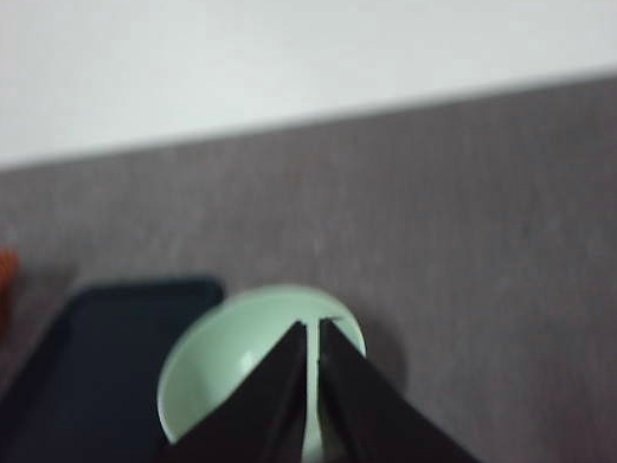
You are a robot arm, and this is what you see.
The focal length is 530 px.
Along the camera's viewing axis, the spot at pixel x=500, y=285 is 17 inches out.
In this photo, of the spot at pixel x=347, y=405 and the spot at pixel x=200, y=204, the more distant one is the spot at pixel x=200, y=204.
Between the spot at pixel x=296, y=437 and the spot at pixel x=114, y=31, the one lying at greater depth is the spot at pixel x=114, y=31.
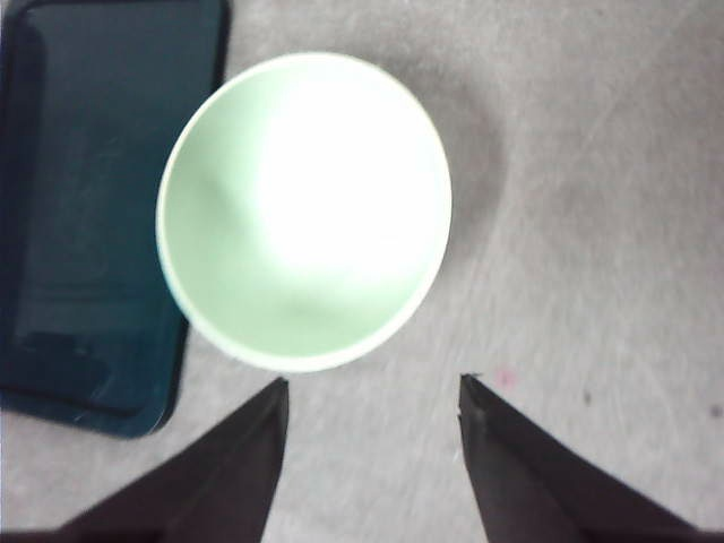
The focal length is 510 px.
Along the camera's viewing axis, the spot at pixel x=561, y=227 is 10 inches out.
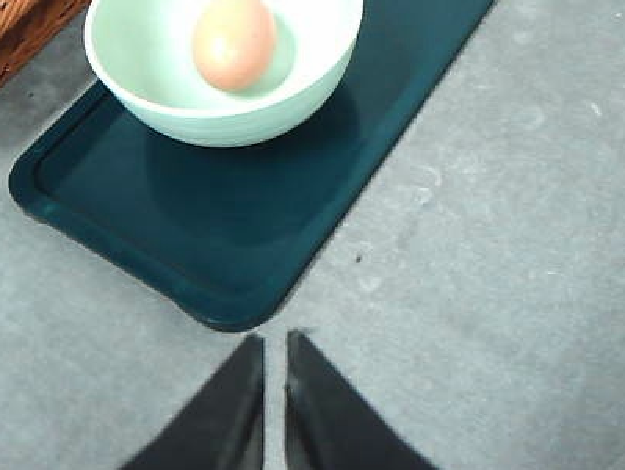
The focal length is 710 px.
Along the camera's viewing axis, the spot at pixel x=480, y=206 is 13 inches out.
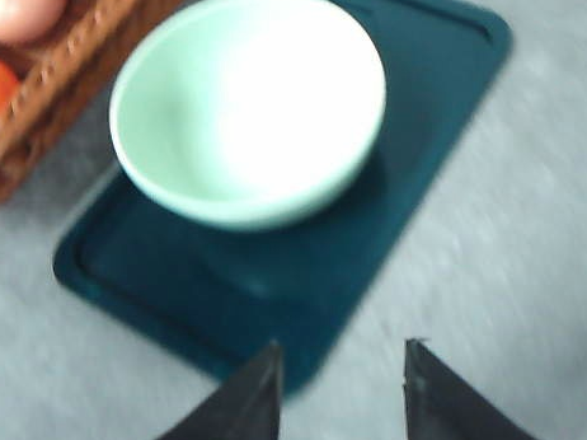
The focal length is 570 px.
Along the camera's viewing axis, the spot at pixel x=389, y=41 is 14 inches out.
